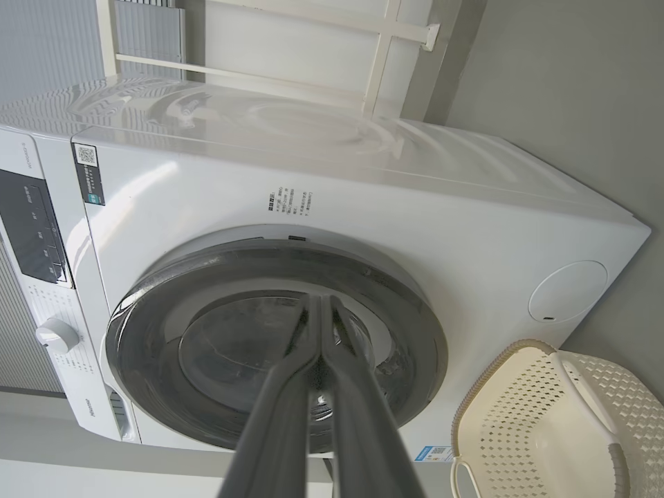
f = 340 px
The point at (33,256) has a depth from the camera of 39 cm.
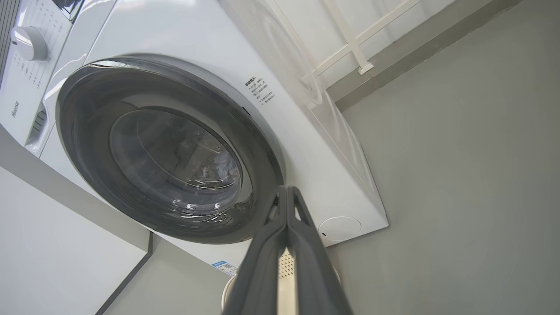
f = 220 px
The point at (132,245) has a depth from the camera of 147 cm.
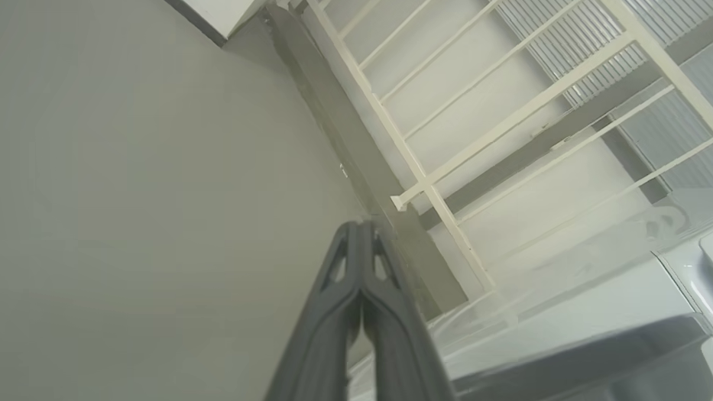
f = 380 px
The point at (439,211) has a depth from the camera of 119 cm.
